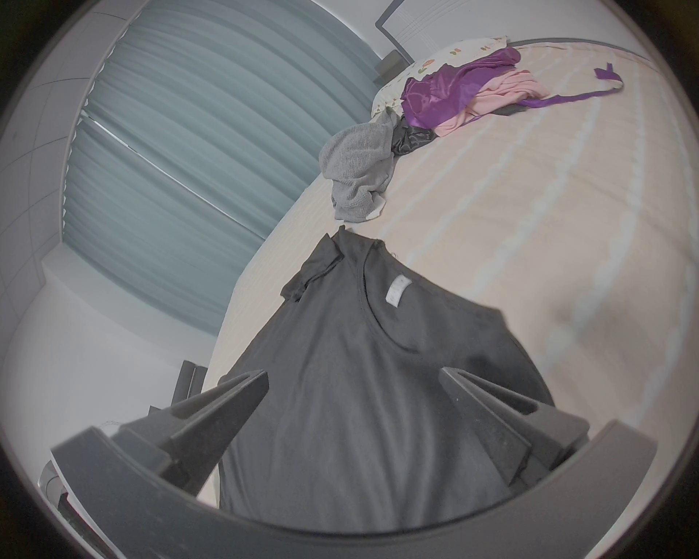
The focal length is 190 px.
How far off is the spot at (357, 419) from whoever took this picture? Answer: ~14.7 cm
How far off is the spot at (211, 312) from whoever took this picture? Answer: ~188.7 cm
How far off is the spot at (431, 126) from whoever took this picture? Answer: ~27.7 cm
How far off is the spot at (461, 357) from whoever took this picture? Answer: ~11.6 cm
